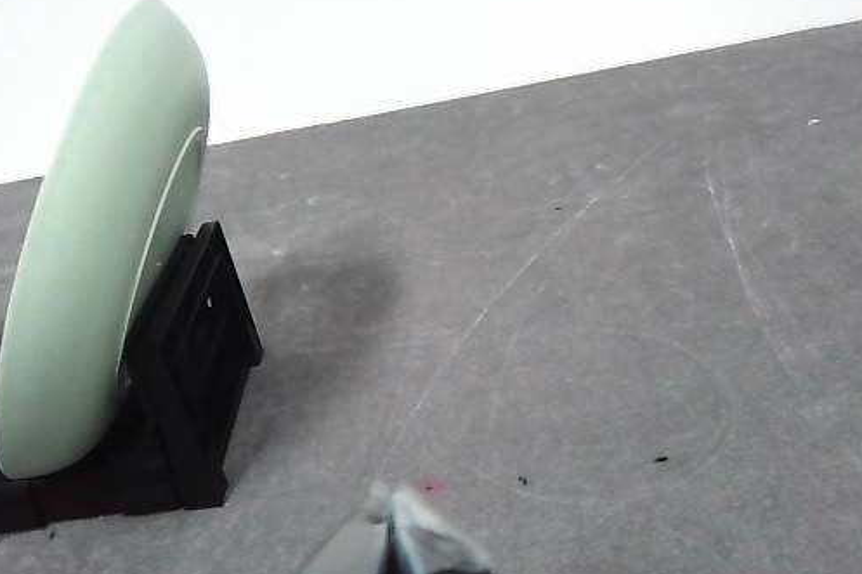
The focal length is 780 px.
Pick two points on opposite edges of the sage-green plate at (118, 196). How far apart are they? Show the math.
True size ≈ 17.6 cm
Edges: (12, 475), (182, 26)
Apparent size = √((182 − 12)² + (475 − 26)²) = 480 px
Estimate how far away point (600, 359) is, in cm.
35.8
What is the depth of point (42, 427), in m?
0.268
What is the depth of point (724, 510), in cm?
27.3
